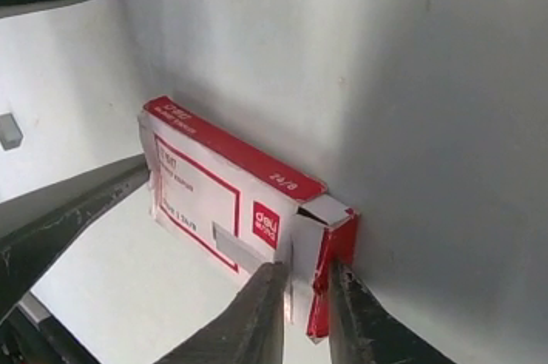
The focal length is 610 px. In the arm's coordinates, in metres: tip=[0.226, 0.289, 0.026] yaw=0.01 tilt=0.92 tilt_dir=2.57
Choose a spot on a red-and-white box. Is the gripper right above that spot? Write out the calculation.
Red-and-white box: pixel (252, 210)
Going straight down, the gripper lands at: (321, 265)
Offset right in the image: about -0.011 m
Offset up in the image: about 0.016 m
Image right, in the arm's axes = (cos(yaw), sin(yaw)) = (cos(0.01), sin(0.01)) = (1.000, 0.010)
Image up, in the arm's axes = (-sin(yaw), cos(yaw)) = (-0.010, 1.000)
Move = offset right * image right + offset up * image up = -0.011 * (1.000, 0.010) + 0.016 * (-0.010, 1.000) = (-0.011, 0.016) m
Target = tip + move = (0.226, 0.289) + (-0.011, 0.016) = (0.215, 0.305) m
Distance to move = sqrt((-0.011)^2 + 0.016^2) = 0.019 m
Lined up (within 0.02 m)? 0.019 < 0.02, so yes
